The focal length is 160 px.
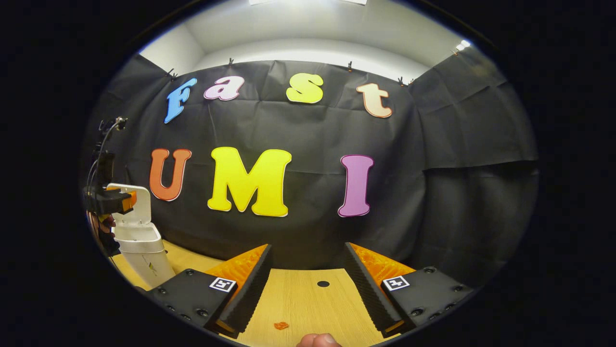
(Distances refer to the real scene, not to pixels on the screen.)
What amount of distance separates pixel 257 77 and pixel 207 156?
0.58m

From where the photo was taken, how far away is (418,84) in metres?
0.70

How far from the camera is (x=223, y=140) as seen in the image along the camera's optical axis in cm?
59.8

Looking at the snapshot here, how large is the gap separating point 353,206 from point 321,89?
71.0 cm

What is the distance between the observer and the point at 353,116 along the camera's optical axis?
71.4cm

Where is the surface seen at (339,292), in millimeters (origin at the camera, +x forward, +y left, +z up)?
(458, -125, -536)

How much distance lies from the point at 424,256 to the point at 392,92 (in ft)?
3.80

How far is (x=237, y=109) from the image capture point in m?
0.63

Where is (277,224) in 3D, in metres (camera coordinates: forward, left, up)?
(0.590, 0.127, -0.215)

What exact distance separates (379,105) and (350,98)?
0.614 feet

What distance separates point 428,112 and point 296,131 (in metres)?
0.84

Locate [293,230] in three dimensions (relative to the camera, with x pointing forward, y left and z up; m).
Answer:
(0.598, 0.062, -0.243)

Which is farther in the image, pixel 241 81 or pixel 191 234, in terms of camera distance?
pixel 241 81

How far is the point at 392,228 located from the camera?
0.64 m

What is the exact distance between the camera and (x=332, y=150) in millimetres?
652

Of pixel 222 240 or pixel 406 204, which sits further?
pixel 406 204

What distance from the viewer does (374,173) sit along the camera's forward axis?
2.147 feet

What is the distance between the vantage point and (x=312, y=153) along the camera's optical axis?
63.6 centimetres

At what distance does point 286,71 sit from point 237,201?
2.835ft

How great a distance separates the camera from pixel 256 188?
1.925 feet

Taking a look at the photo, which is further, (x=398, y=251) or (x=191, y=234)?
(x=398, y=251)
